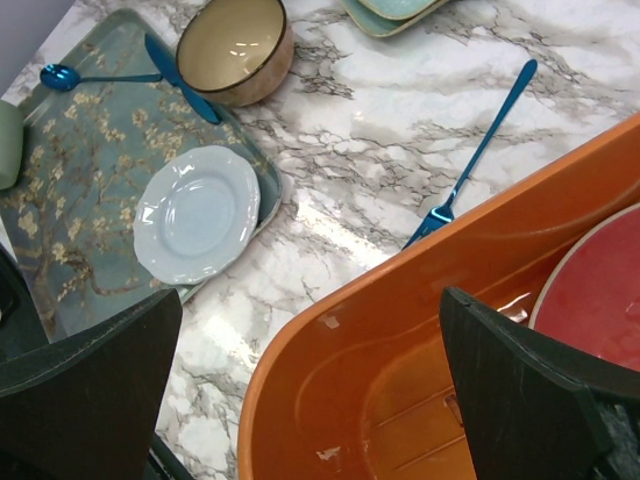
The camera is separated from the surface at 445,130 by 42 cm.
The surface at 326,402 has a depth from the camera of 28 cm.
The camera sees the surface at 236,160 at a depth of 46 cm.
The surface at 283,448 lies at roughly 23 cm from the camera.
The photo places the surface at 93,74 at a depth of 63 cm.
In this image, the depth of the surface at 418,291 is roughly 25 cm.
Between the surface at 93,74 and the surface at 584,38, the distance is 60 cm.
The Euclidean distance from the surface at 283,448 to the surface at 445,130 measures 31 cm.
